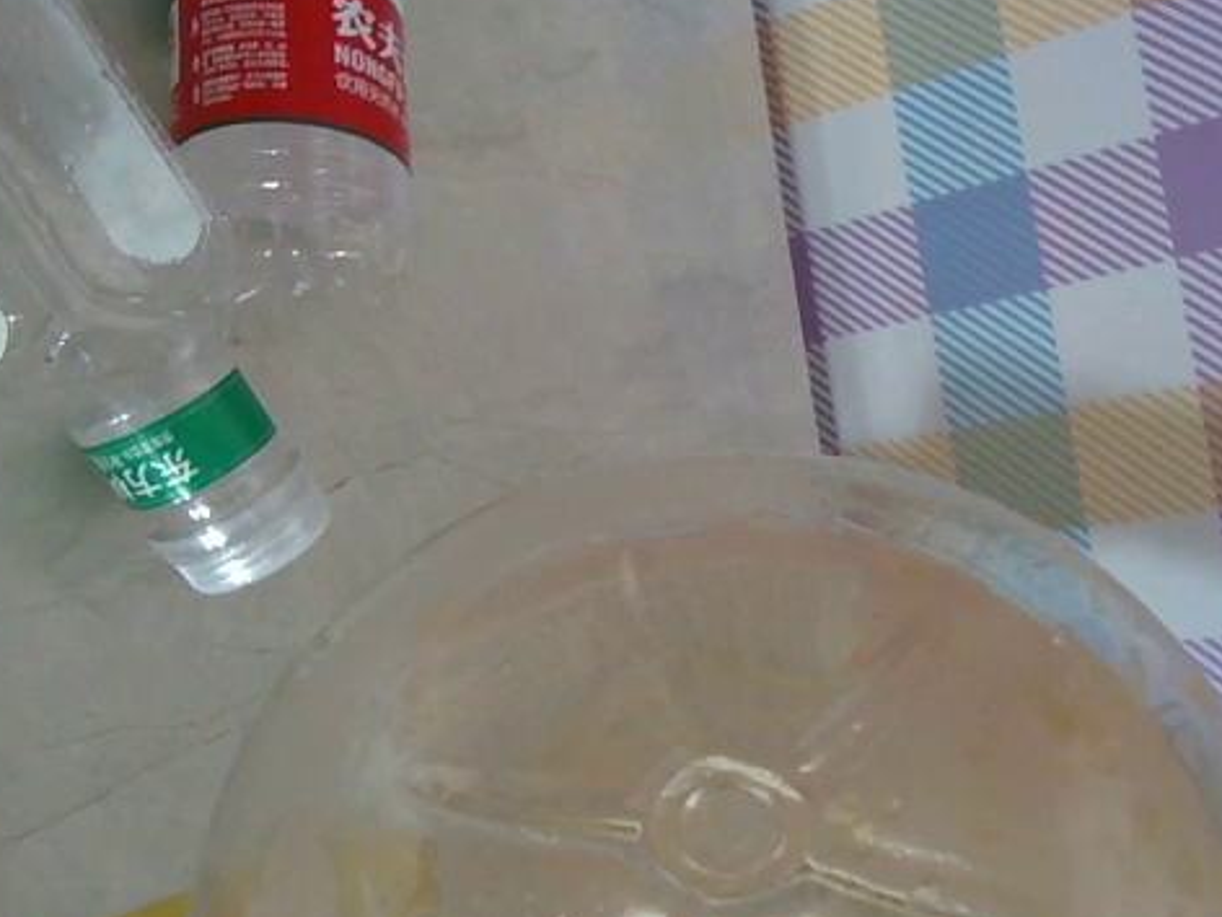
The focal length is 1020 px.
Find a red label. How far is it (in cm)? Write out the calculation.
Pixel: (291, 37)
Opposite edges: (179, 43), (402, 51)
Apparent size = √((402 − 179)² + (51 − 43)²) = 223 px
Physical size ≈ 5.7 cm
Distance = focal length × physical size / apparent size = 1020 × 5.7 / 223 = 26.1 cm
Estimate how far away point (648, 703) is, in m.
0.08
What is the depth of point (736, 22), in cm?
71.4
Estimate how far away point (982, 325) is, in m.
0.76
